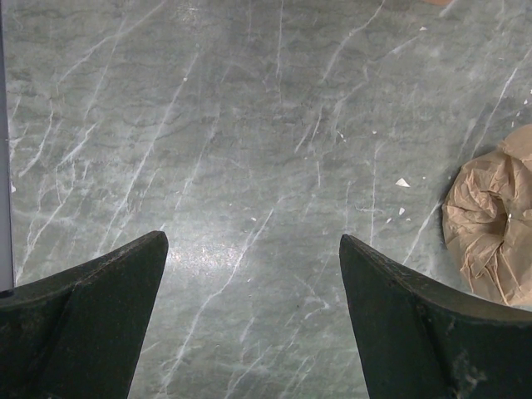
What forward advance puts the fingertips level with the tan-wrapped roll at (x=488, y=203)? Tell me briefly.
0.070 meters along the approach axis.
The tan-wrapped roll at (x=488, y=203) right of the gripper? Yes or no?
Yes.
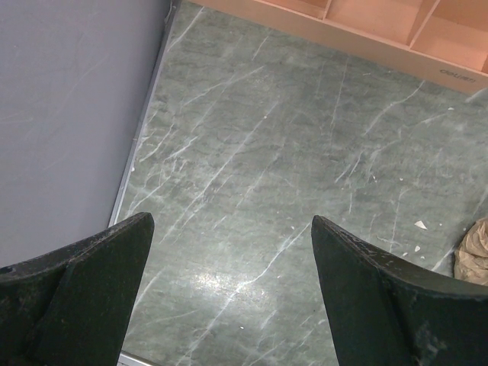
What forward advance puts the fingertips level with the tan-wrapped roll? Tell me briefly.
0.046 meters along the approach axis.
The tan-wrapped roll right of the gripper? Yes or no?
Yes.
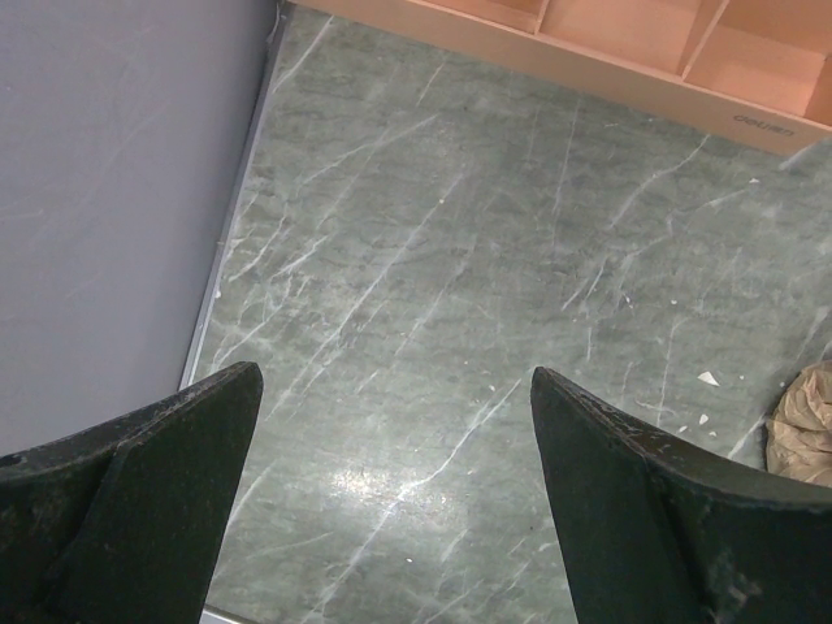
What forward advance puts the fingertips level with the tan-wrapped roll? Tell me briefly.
0.036 meters along the approach axis.
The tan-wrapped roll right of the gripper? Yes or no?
Yes.
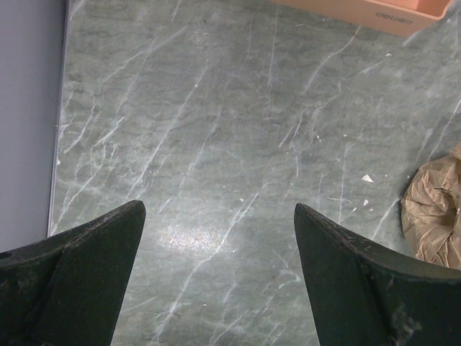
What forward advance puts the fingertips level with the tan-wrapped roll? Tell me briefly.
0.060 meters along the approach axis.
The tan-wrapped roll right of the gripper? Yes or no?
Yes.
